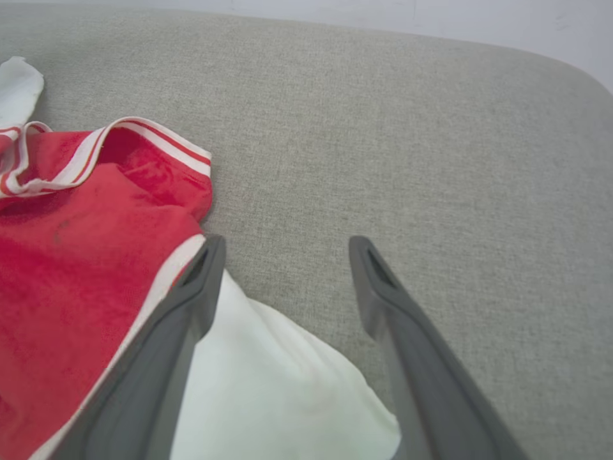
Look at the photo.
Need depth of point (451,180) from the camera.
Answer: 220 mm
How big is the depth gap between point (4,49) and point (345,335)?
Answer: 100 mm
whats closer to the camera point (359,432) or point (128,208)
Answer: Point (359,432)
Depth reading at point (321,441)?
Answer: 131 mm
